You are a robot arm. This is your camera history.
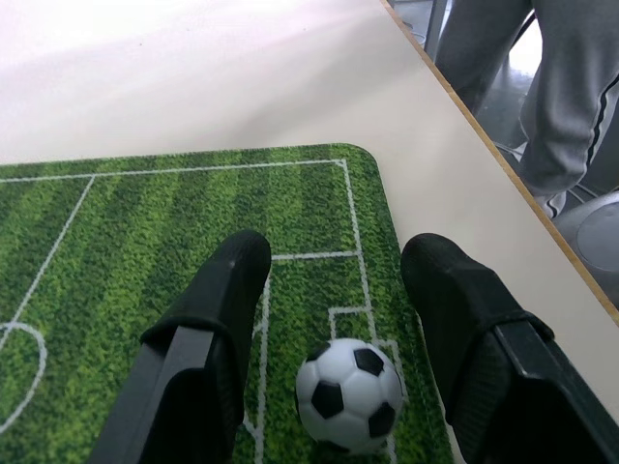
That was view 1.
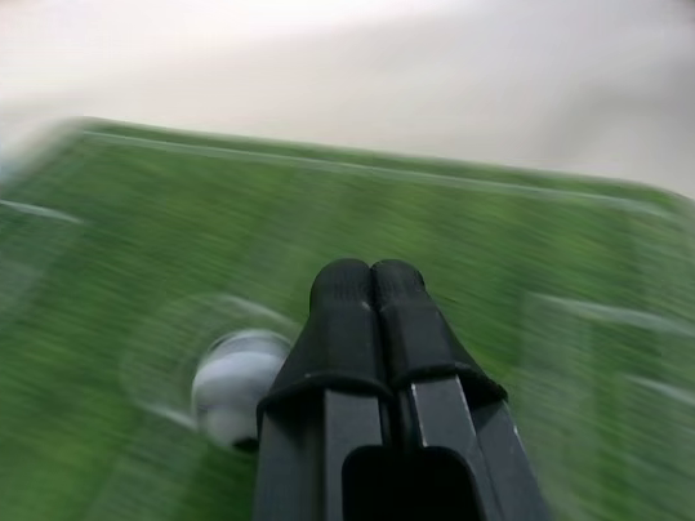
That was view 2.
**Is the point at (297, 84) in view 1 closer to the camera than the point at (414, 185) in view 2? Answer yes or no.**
no

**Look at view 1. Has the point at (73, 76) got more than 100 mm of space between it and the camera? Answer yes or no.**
yes

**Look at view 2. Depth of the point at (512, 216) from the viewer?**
161 mm

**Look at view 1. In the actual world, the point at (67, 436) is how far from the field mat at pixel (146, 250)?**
61 mm

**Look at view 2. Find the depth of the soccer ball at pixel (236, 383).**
102 mm

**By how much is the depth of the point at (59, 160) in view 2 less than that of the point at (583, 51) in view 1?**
465 mm

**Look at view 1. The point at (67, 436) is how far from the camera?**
94 mm

